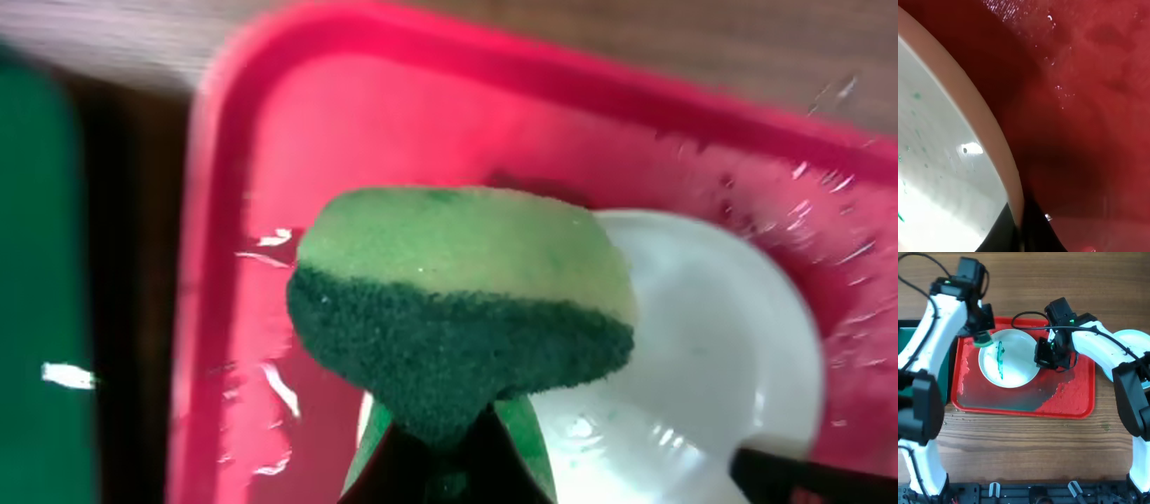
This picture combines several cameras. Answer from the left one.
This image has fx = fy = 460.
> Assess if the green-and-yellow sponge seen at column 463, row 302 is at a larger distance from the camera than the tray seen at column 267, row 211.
No.
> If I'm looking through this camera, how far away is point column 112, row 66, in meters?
Approx. 0.153 meters.
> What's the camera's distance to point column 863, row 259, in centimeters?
Approx. 19.2 centimeters.
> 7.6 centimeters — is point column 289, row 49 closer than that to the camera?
No.
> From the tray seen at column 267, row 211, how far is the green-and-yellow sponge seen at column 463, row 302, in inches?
Approx. 4.9 inches.
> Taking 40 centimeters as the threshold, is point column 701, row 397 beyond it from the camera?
No.
